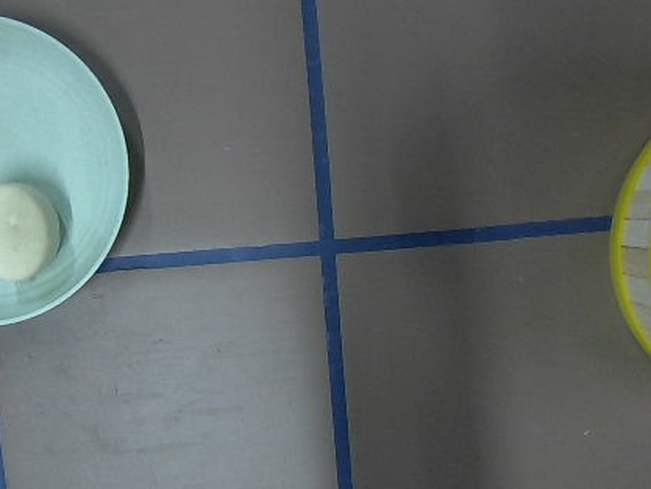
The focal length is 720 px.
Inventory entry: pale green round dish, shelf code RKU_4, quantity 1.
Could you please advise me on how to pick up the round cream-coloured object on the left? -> Please grip it gently by its sides and lift it straight up, in case it is soft.
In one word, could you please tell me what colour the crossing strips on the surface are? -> Blue
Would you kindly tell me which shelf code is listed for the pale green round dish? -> The listed shelf code is RKU_4.
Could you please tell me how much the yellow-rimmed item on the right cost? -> I'm afraid the photo can't tell me what it cost.
Are the camera and the cream-white bun at 19,230 separated by more than 0.9 m? True or false? -> false
please estimate depth for the spot at pixel 42,152 -> about 0.473 m
